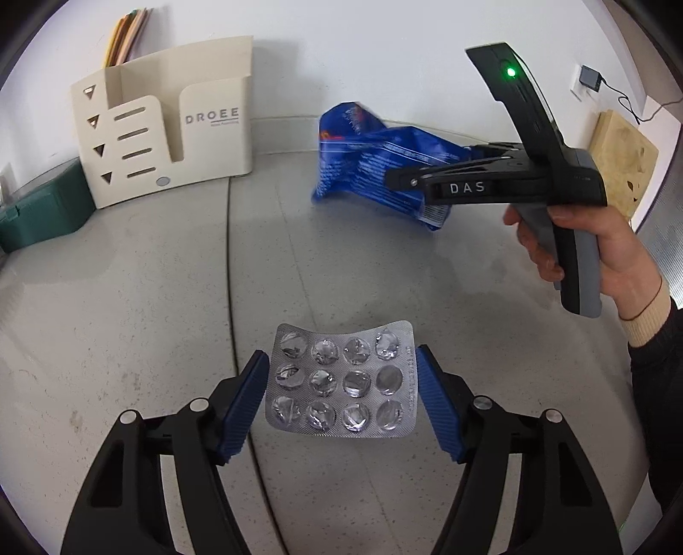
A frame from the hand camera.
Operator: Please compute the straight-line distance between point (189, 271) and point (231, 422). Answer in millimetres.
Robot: Between point (189, 271) and point (231, 422), the distance is 141 millimetres.
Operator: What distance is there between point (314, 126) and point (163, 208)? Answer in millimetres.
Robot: The distance from point (314, 126) to point (163, 208) is 226 millimetres.
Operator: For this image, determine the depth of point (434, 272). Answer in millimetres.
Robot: The range from the camera to point (434, 272) is 207 millimetres.
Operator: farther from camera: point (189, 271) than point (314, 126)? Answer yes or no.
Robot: No
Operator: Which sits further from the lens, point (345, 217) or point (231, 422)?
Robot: Between point (345, 217) and point (231, 422), the one that lies farther from the camera is point (345, 217).
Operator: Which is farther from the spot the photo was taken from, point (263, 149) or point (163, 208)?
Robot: Measured from the camera, the farther of point (263, 149) and point (163, 208) is point (263, 149).
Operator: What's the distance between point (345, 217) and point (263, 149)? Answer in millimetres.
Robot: The distance of point (345, 217) from point (263, 149) is about 183 millimetres.
